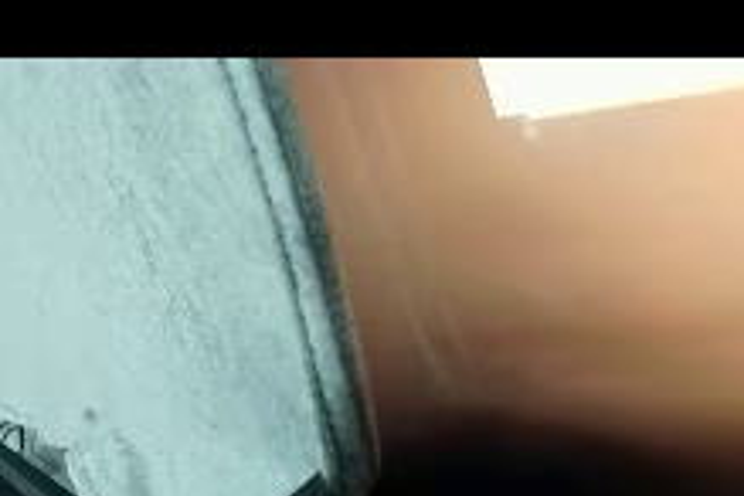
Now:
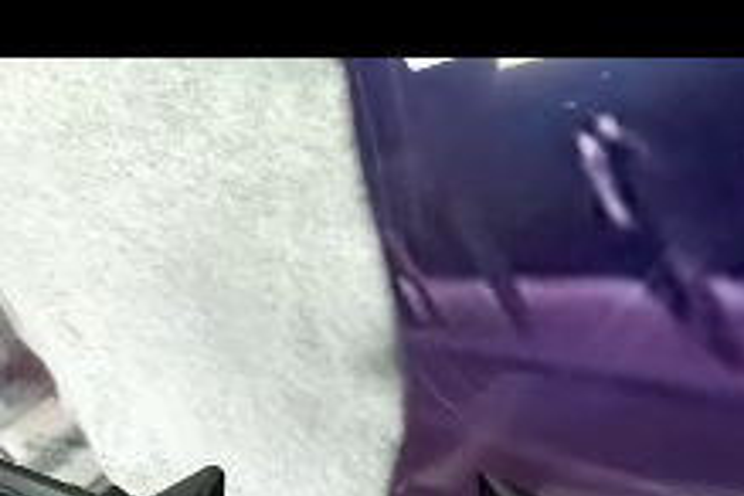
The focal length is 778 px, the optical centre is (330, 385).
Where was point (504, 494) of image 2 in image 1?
on the gripper
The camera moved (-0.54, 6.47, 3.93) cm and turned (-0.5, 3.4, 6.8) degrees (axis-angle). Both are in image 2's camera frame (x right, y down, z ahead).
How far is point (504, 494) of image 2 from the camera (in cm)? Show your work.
Same point in image 1: it moves with the camera, so can't triangulate
Depth ≈ 15.0 cm
